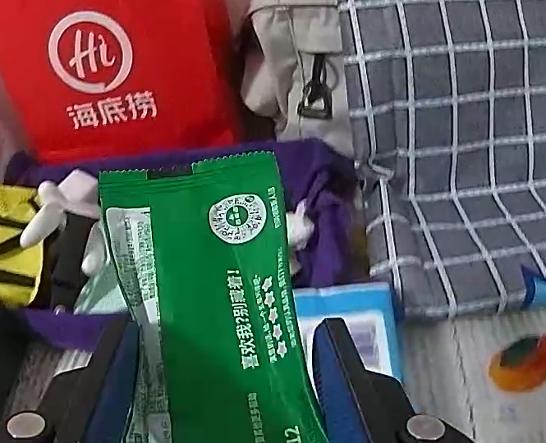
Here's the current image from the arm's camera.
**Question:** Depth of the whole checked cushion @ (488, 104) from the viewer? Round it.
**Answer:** 16 inches

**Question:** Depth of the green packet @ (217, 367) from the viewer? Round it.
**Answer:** 5 inches

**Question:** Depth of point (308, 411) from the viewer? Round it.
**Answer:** 4 inches

